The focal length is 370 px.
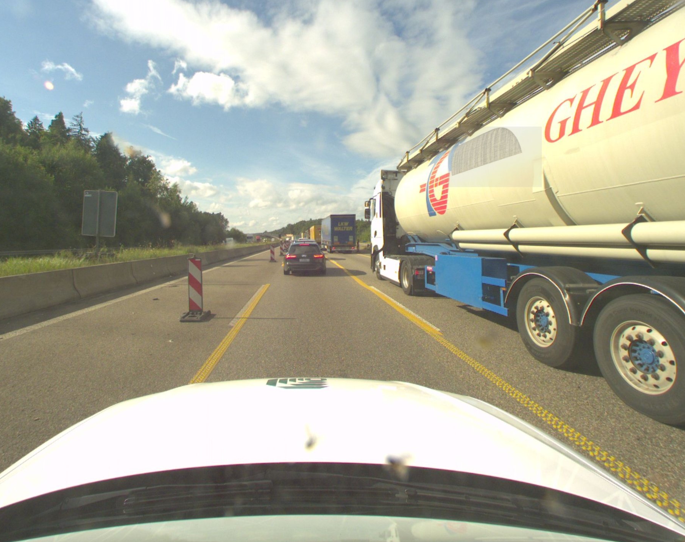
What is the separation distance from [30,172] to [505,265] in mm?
43597

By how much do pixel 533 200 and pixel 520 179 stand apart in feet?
1.01

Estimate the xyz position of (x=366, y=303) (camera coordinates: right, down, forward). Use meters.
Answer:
(0.49, 0.73, 8.98)

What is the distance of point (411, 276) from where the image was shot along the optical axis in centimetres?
985

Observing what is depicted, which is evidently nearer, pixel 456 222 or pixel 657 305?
pixel 657 305

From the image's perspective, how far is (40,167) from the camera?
33980 millimetres

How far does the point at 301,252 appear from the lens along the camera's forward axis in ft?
50.5

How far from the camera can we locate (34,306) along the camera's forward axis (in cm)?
756

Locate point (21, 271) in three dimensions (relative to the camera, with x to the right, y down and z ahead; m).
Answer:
(-7.41, 0.04, 7.62)

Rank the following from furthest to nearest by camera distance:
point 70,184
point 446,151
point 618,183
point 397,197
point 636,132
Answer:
point 70,184 → point 397,197 → point 446,151 → point 618,183 → point 636,132

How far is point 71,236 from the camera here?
41.0m

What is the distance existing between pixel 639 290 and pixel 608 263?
762mm

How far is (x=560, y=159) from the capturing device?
429 centimetres

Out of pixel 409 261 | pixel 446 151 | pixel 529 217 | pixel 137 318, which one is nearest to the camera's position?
pixel 529 217

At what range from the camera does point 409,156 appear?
9.79 m

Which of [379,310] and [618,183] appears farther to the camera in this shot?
[379,310]

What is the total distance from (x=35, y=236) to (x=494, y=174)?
4711cm

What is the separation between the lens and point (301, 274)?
16318mm

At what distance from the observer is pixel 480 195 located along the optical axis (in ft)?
20.3

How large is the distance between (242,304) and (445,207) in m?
4.99

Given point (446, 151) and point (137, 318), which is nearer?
point (137, 318)

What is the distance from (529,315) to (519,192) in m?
1.57

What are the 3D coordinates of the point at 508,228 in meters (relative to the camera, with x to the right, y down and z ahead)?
(2.33, -0.62, 5.65)
